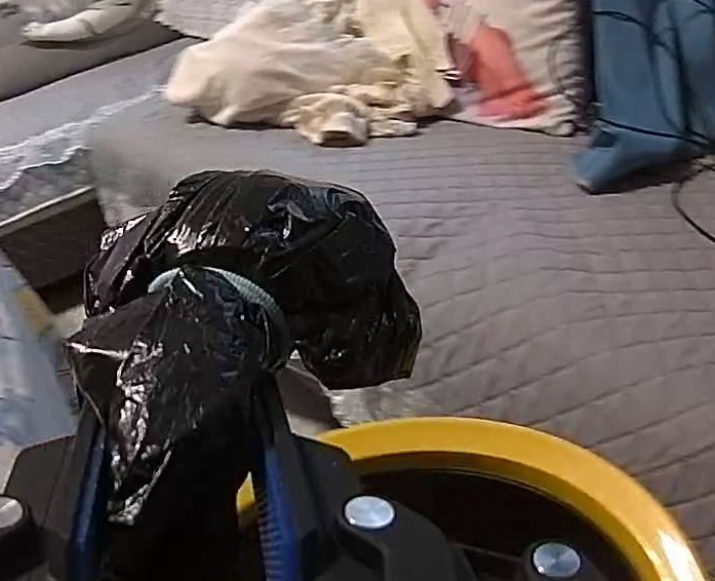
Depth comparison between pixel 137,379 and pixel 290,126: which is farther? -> pixel 290,126
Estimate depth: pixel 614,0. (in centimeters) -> 82.2 centimeters
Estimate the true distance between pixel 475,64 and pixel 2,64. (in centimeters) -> 161.4 centimeters
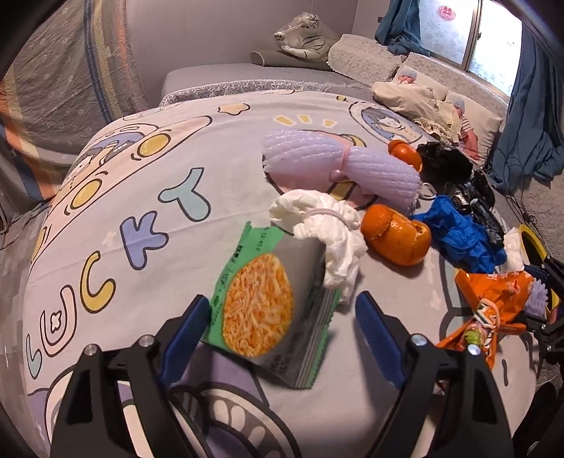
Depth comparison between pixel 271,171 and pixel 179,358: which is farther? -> pixel 271,171
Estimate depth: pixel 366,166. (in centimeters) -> 17.0 centimeters
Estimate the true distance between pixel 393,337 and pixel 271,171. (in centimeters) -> 16.9 centimeters
